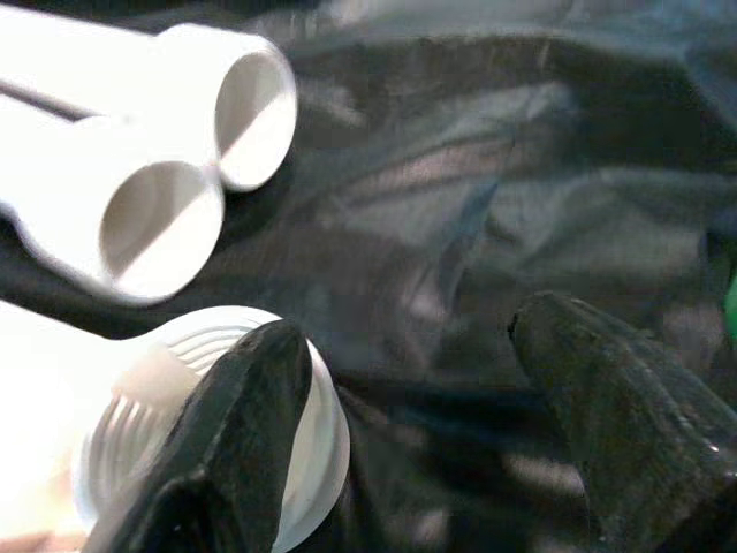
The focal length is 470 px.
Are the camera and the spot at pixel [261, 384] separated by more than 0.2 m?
No

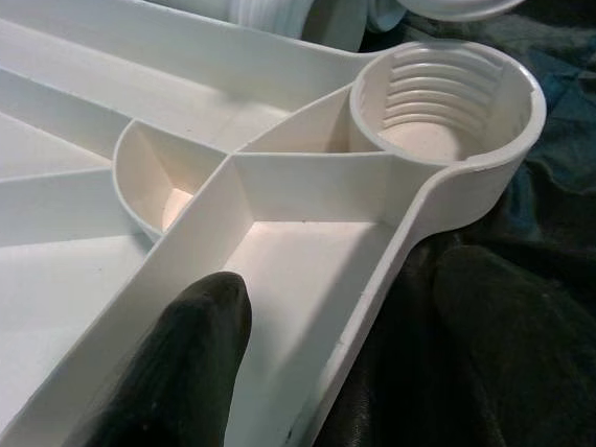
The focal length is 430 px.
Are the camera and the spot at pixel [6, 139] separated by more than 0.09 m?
Yes

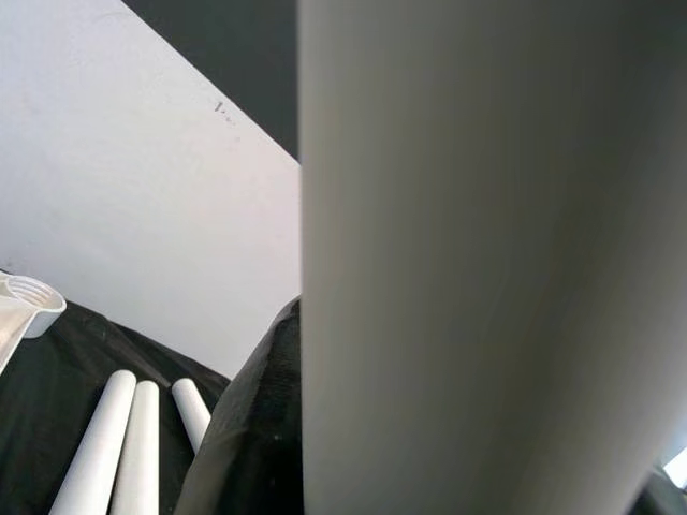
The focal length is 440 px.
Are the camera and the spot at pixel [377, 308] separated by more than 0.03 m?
Yes

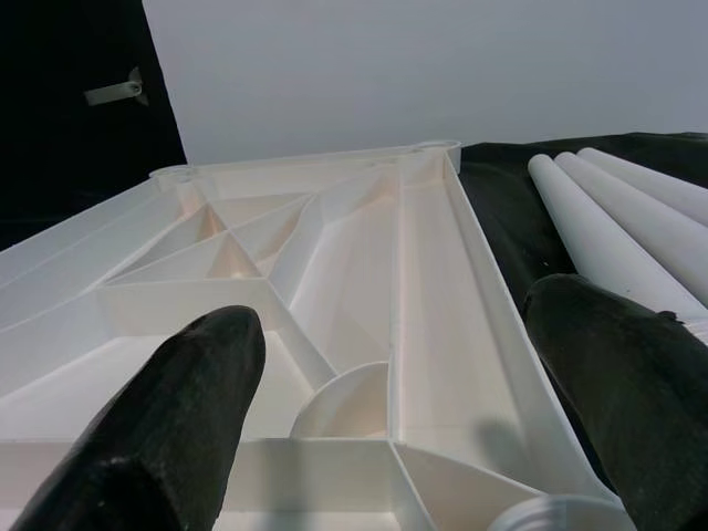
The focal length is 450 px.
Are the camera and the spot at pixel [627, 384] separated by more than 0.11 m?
No

